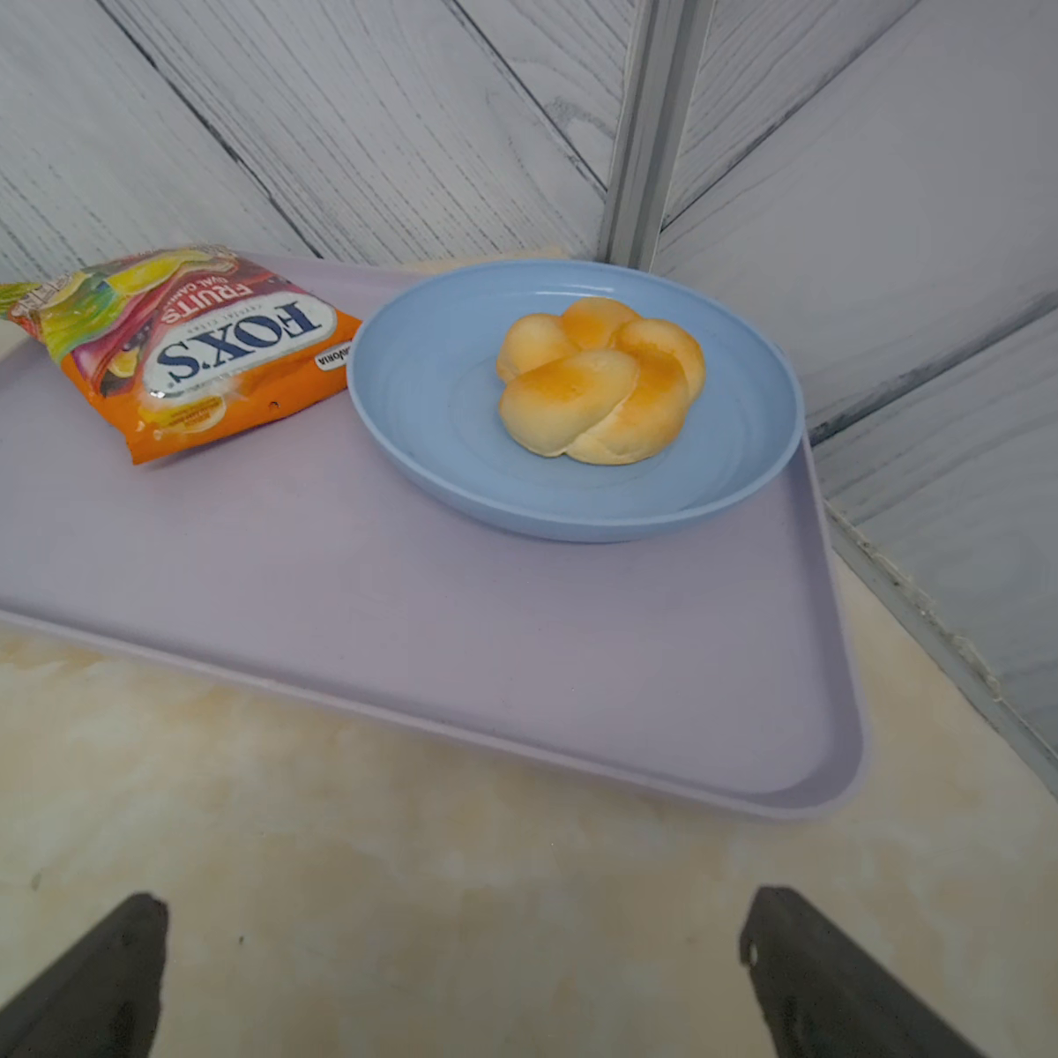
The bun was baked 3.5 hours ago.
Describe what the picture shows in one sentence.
A blue plate holding a golden braided bun sits on a lilac tray beside an orange bag of Fox's candy, with gray wood-patterned panels behind and two dark gripper fingers at the bottom edge.

teleop here, will the bun near column 603, row 375 fit between the pads at 3.8 centimeters open? (Y/N)
N

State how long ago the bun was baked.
3.5 hours ago

I'm wondering how far the blue plate near column 424, row 412 is from the lilac tray near column 351, row 622. Roughly is fine.
~10 centimeters

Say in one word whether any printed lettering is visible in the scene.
Yes

How far do you reckon the candy bag near column 195, row 356 is from the bun near column 603, row 375? Roughly is fine.
~16 centimeters

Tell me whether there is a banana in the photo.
No, there isn't.

